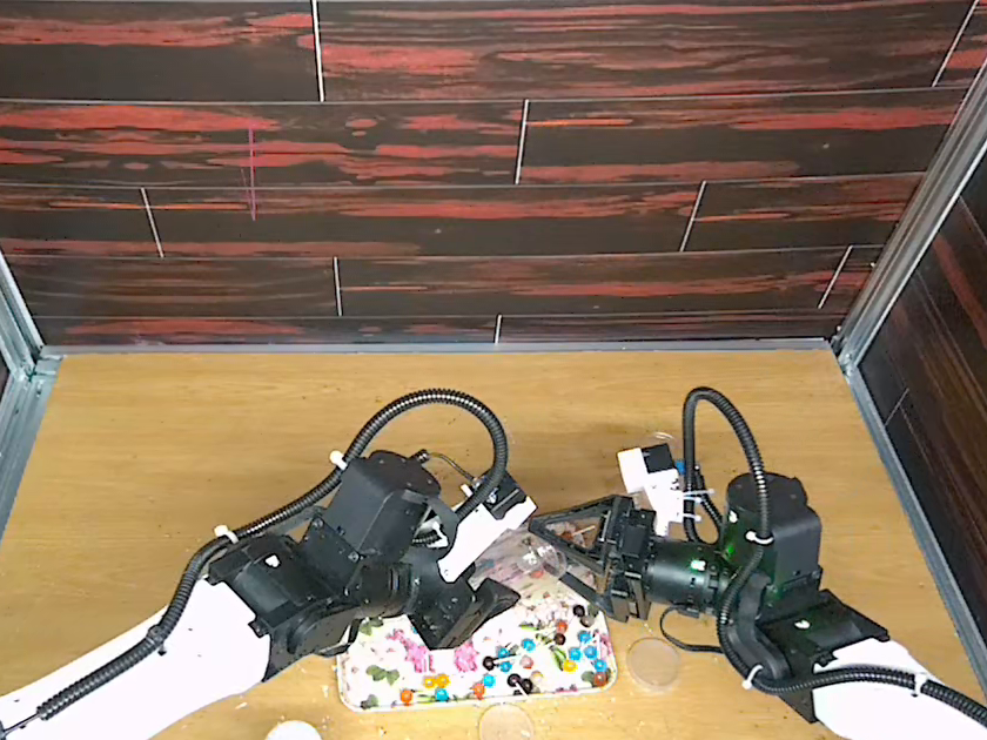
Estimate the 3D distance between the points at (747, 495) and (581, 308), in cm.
58.5
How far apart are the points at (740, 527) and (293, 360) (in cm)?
72.3
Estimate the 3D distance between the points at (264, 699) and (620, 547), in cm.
42.5
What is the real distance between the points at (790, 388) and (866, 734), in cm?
70.1
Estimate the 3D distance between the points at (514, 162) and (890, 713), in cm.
69.9
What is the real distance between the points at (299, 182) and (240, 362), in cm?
29.1
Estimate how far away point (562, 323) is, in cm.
121.0
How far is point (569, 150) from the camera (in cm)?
99.3
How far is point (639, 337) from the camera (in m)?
1.240
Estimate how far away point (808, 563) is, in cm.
63.5
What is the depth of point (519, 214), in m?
1.056
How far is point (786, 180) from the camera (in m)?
1.039
